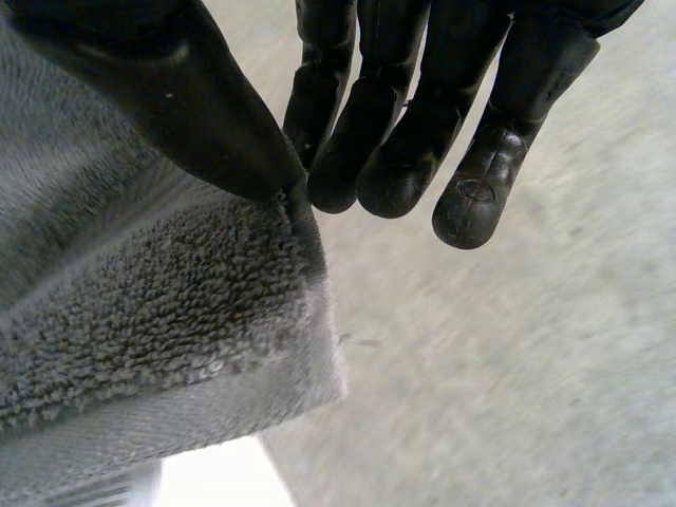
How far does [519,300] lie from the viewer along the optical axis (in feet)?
2.006

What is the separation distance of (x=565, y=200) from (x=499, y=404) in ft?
1.033

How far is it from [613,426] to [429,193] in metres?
0.422

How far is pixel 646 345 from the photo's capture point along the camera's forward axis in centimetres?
57.6

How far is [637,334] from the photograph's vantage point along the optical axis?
0.578 m

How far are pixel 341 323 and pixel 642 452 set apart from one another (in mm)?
459

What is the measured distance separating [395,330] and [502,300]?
6.49 inches

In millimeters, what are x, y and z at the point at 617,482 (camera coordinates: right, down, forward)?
(399, 328, 581)

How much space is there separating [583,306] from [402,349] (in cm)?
26.7

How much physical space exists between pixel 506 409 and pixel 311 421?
0.303m

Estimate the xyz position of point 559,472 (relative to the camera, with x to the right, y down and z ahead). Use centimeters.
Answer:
(32.6, 32.3, 59.7)

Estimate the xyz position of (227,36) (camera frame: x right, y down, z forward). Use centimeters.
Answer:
(-18.3, -36.7, 71.1)

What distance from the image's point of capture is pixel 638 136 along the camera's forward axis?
0.580m

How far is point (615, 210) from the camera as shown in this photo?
0.585 m

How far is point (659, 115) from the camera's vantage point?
575 millimetres

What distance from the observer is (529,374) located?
0.607m

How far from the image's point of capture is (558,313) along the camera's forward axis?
0.600 metres

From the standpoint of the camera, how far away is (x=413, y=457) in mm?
641
